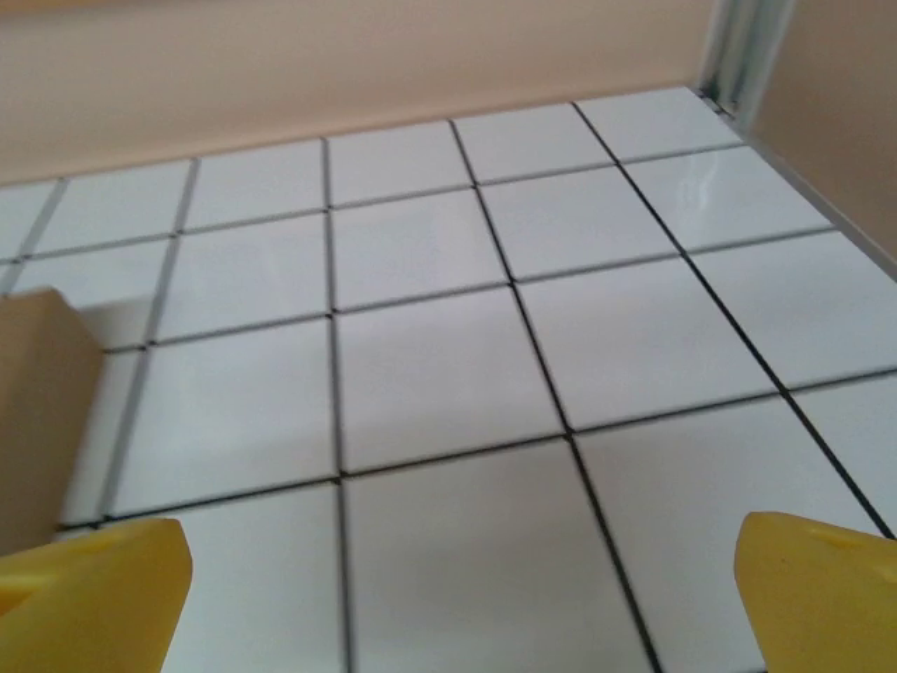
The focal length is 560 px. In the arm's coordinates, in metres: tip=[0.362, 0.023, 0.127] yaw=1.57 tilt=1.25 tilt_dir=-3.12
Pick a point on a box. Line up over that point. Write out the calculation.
Box: pixel (35, 407)
Spot straight below the gripper: below the picture
Gap right in the picture ~ -0.183 m
Gap up in the picture ~ 0.102 m
Picture right, in the arm's axes = (cos(yaw), sin(yaw)) = (cos(1.57), sin(1.57)) = (0.001, 1.000)
Picture up, in the arm's axes = (-sin(yaw), cos(yaw)) = (-1.000, 0.001)
Move = gap right * picture right + gap up * picture up = -0.183 * (0.001, 1.000) + 0.102 * (-1.000, 0.001) = (-0.102, -0.183) m
Target = tip + move = (0.362, 0.023) + (-0.102, -0.183) = (0.260, -0.160) m
Length of the move = sqrt((-0.102)**2 + (-0.183)**2) = 0.210 m
Lined up to begin with (within 0.02 m)? 0.210 >= 0.02, so no
